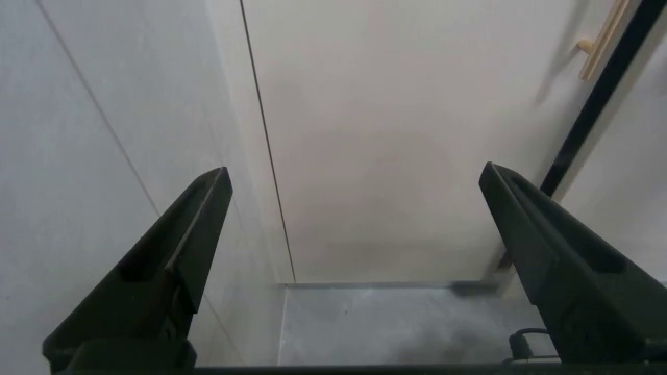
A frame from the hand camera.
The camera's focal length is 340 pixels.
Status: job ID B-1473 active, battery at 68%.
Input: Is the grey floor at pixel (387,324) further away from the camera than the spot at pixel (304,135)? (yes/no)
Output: Yes
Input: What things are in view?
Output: Black gripper fingers, pale panels, a bar handle, a grey floor
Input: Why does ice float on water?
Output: Ice floats because it is less dense than liquid water.
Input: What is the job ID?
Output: B-1473
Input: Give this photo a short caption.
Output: Gripper facing a pale door panel
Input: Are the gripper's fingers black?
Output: Yes, both gripper fingers are black.
